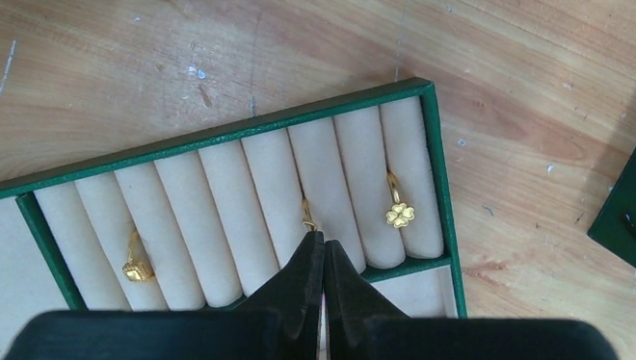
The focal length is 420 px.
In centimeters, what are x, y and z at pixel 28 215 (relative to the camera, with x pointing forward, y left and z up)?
(14.8, 10.3, -1.3)

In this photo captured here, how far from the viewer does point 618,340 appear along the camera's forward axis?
0.20 meters

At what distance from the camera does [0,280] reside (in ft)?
0.58

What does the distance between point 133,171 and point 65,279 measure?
2.04 inches

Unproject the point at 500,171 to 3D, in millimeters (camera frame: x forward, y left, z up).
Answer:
(169, -75, 3)

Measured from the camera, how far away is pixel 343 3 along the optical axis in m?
0.15

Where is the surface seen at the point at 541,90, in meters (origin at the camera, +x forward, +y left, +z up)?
(0.160, -0.087, 0.035)

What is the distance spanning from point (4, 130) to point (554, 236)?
230mm

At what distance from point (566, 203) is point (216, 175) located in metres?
0.14

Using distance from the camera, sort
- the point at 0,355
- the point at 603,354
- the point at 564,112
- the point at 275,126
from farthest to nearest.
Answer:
the point at 0,355, the point at 564,112, the point at 275,126, the point at 603,354

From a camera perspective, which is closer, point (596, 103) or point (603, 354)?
point (603, 354)

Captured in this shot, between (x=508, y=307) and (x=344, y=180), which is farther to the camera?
(x=508, y=307)

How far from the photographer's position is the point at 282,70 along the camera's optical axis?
0.515ft

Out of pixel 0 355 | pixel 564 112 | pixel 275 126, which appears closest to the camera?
pixel 275 126

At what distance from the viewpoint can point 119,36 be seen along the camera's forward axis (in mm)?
152

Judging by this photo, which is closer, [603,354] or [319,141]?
[603,354]

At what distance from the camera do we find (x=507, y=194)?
173 mm

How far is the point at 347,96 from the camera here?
0.504 ft

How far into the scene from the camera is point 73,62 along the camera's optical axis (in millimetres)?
155

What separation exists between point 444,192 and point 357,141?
0.119 feet

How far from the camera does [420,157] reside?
0.480 ft

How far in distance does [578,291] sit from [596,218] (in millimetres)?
37

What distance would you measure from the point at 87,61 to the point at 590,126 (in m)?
0.20
